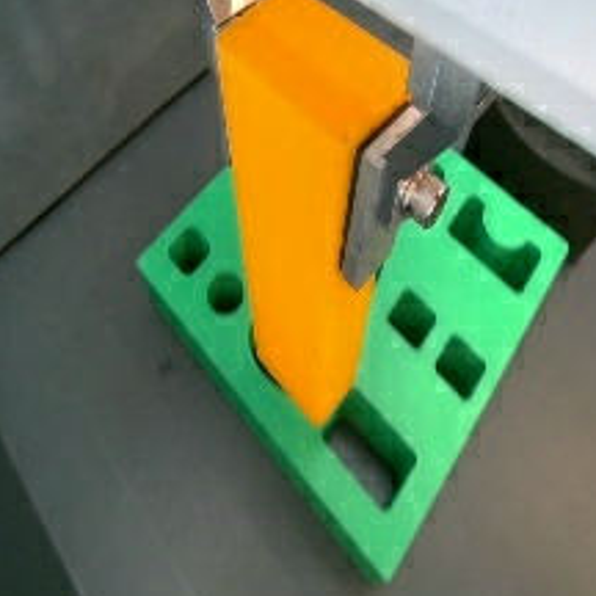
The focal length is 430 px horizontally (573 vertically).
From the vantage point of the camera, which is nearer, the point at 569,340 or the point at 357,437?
the point at 357,437

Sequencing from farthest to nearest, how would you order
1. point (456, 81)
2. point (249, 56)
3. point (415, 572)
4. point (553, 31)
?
point (415, 572), point (249, 56), point (456, 81), point (553, 31)

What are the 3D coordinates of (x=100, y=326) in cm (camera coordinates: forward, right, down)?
(34.8, -16.3, 1.8)

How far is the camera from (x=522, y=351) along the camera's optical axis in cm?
35.4

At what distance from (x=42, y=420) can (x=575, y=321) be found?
0.428m

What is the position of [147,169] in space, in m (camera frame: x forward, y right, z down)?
(0.406, -0.145, -0.093)

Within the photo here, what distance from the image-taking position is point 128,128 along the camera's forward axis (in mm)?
413

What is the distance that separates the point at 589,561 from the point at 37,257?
18.07 inches

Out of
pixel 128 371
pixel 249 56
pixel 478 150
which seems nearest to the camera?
pixel 249 56

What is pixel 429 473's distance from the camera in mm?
269

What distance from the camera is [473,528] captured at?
1.003 feet

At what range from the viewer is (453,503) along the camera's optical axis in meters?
0.311

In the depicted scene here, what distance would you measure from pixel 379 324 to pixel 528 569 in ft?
0.514

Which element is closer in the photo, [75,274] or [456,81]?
[456,81]

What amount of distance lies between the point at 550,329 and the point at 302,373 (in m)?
0.256

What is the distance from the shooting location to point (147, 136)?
16.55 inches

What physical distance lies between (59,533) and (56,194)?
22.3 cm

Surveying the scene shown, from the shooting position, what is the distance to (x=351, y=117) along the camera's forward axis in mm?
108

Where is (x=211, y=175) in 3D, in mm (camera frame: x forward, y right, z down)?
(406, -83, -88)

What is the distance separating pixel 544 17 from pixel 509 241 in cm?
29.4

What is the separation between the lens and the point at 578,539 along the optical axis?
30.6 centimetres

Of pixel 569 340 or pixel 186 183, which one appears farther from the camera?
pixel 186 183

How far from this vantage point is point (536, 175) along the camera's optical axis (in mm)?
363
